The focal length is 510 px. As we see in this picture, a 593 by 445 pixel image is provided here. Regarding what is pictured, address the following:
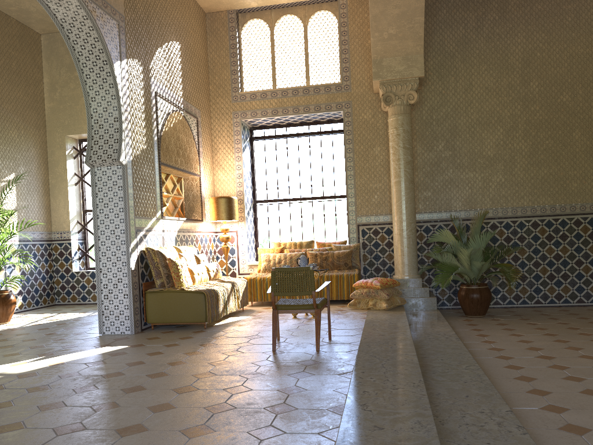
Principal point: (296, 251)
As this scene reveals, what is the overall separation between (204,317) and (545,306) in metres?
8.63

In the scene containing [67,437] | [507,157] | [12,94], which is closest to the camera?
[67,437]

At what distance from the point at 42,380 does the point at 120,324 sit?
124 inches

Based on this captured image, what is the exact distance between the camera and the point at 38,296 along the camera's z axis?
14.5m

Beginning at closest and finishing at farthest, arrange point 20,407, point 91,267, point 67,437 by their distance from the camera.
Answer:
point 67,437 → point 20,407 → point 91,267

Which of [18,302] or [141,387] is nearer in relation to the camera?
[141,387]

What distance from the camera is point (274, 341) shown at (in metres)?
7.49

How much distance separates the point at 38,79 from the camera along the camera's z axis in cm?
1485

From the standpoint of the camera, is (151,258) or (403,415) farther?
(151,258)

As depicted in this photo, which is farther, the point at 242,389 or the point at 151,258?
the point at 151,258

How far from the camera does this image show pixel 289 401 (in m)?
5.04

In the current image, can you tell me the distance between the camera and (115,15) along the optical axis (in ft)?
30.4

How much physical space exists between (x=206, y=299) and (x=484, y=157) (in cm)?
804

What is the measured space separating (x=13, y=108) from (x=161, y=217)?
21.1 ft

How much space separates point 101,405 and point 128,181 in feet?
17.2

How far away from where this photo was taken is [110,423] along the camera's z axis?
4.65 m

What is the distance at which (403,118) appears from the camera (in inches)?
490

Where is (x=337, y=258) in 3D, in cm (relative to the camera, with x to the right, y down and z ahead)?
(104, 19, 1294)

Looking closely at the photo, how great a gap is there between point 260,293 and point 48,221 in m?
7.04

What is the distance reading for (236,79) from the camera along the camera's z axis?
14074mm

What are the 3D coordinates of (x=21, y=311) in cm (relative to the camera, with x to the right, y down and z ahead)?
(-739, 162, 1376)

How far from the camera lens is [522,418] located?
5.33 m

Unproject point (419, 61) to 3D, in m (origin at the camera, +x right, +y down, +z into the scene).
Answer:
(2.92, -4.49, 12.16)
